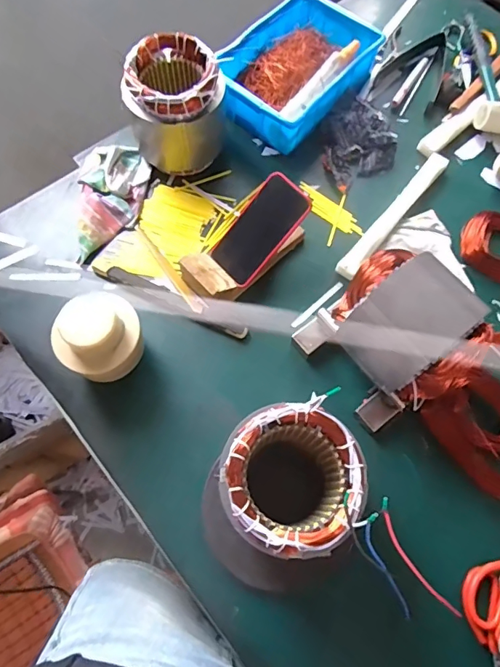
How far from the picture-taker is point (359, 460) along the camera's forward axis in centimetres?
46.1

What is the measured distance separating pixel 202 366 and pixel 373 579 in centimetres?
35.9

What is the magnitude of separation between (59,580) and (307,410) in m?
0.570

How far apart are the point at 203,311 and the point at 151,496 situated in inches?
10.75

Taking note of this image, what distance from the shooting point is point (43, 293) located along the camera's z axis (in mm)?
697

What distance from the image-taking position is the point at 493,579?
21.99 inches

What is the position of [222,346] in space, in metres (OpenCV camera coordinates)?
(-0.042, 0.019, 0.672)

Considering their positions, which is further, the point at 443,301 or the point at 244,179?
the point at 244,179

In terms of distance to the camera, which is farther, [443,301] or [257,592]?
[257,592]

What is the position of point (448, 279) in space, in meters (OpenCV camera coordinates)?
(0.229, -0.062, 0.517)

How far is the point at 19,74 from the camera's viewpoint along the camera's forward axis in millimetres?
1340

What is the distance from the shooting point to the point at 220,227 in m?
0.754

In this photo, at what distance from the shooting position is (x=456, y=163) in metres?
0.807

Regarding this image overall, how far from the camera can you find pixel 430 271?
0.522 meters

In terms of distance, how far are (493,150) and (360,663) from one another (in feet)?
2.776

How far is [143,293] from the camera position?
68.5 cm

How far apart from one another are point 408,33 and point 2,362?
3.995 ft

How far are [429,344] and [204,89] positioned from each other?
1.604 ft

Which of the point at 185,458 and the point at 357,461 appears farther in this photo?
the point at 185,458

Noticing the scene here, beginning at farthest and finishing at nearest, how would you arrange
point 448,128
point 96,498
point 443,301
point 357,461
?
point 96,498 → point 448,128 → point 443,301 → point 357,461

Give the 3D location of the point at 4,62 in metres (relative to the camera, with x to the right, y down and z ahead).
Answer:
(-0.699, -0.771, 1.279)

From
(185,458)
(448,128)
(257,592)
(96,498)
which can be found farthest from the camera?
(96,498)

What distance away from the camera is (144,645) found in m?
0.462
